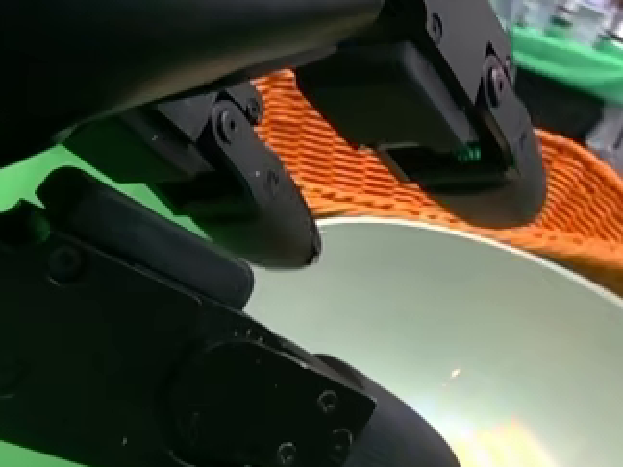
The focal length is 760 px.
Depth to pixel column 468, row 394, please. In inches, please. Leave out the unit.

13.2

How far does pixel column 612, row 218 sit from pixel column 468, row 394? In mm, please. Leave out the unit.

237

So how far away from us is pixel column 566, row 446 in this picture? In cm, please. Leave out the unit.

31.5

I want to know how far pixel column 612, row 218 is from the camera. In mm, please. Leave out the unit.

509

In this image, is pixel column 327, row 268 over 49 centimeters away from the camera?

no

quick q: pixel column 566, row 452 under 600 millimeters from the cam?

yes

